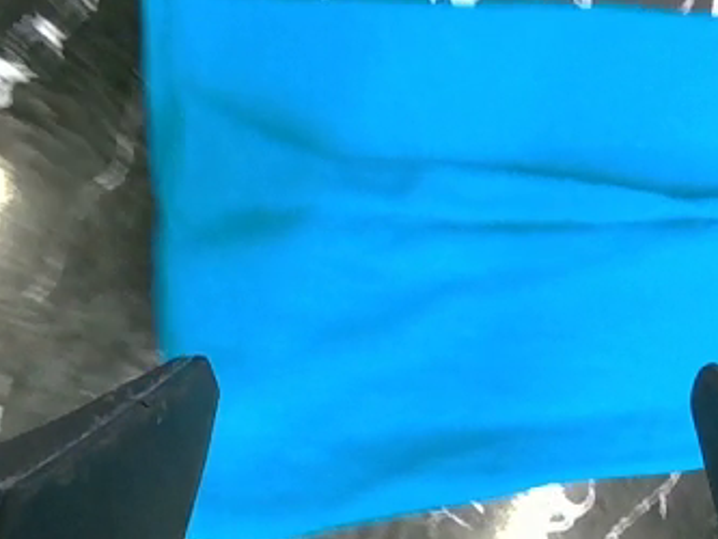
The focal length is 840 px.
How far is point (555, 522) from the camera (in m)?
0.366
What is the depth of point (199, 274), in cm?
29.5
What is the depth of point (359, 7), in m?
0.313
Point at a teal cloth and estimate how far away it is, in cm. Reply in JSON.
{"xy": [464, 240], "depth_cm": 33.3}
